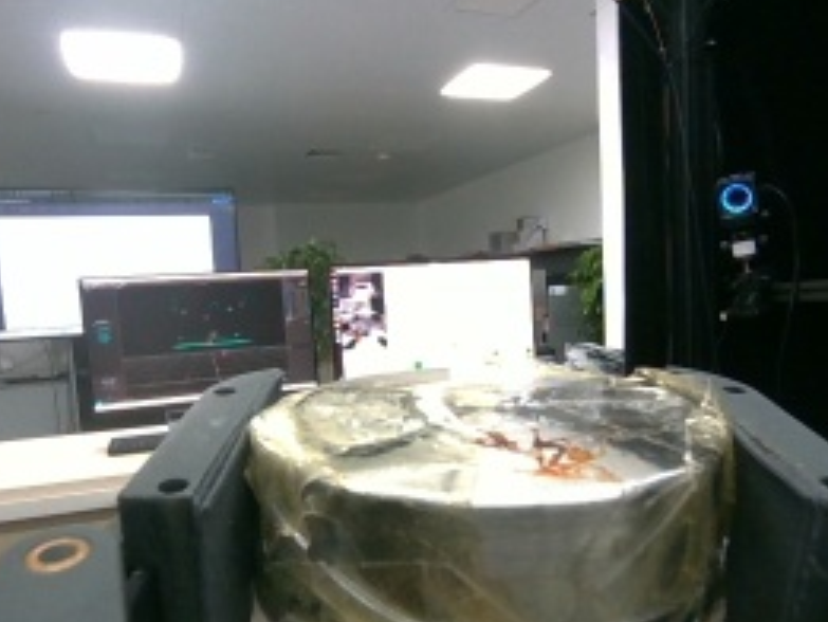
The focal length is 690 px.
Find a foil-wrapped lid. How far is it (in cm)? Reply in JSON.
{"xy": [496, 502], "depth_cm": 6.7}
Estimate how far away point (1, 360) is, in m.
3.992
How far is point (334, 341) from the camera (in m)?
1.840
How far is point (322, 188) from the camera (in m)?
6.095
